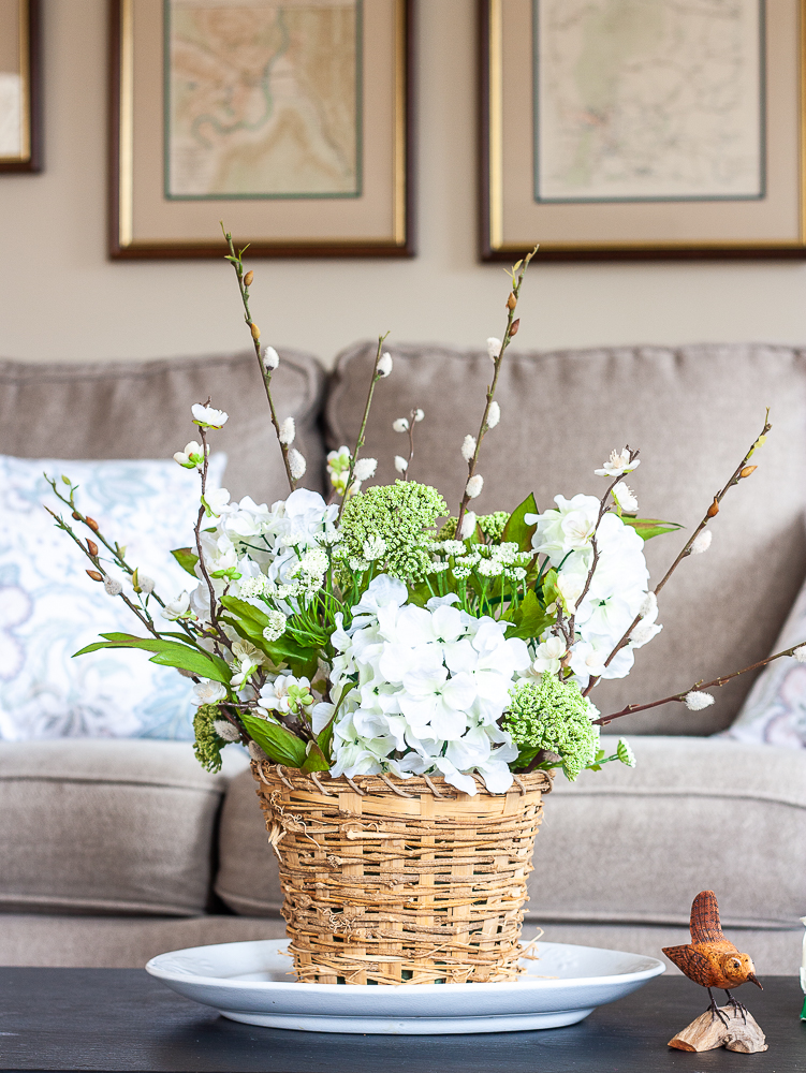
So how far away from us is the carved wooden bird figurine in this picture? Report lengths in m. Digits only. 1.2
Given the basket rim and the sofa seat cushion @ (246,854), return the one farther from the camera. sofa seat cushion
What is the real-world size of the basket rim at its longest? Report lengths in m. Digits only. 0.2
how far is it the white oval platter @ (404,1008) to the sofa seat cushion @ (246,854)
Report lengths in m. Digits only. 0.7
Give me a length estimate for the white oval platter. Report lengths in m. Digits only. 0.4
